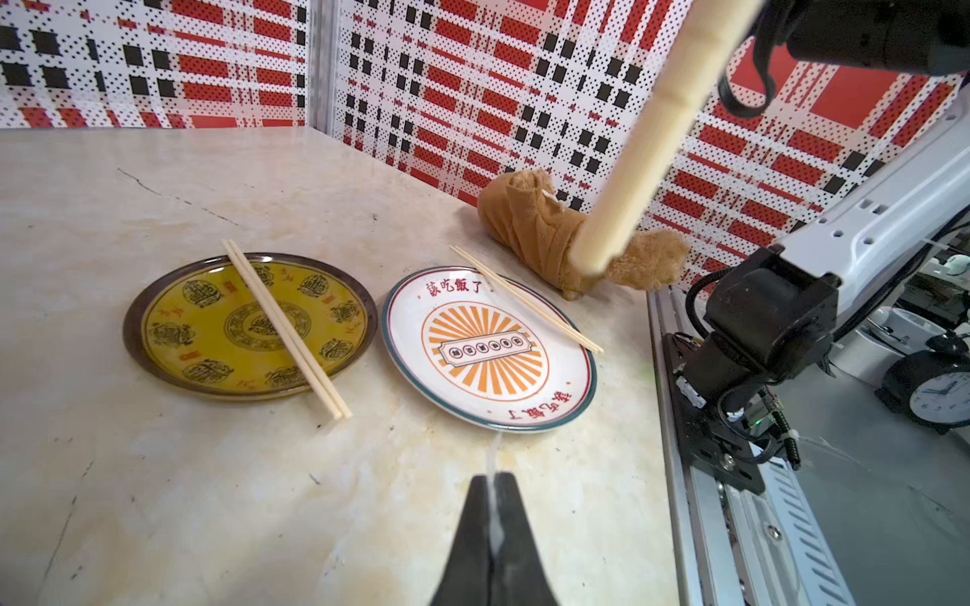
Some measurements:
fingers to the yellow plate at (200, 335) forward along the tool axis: 13.6 cm.
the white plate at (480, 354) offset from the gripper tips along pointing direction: 19.1 cm.
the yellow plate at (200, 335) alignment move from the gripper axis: Left: 19.9 cm, down: 3.8 cm.
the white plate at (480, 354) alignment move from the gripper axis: Left: 0.9 cm, down: 9.3 cm.
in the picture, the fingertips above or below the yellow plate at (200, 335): Below.
